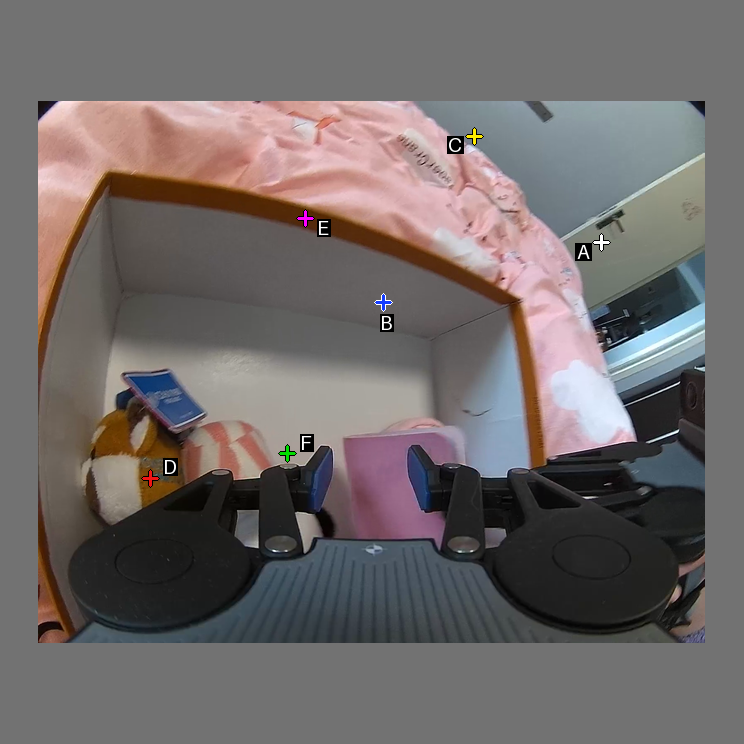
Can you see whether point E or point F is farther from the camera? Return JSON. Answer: {"value": "point F"}
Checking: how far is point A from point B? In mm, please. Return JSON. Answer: {"value_mm": 2322}
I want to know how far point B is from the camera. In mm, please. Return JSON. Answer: {"value_mm": 238}
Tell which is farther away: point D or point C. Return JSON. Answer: {"value": "point C"}
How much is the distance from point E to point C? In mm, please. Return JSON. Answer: {"value_mm": 2047}
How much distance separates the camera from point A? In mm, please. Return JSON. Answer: {"value_mm": 1609}
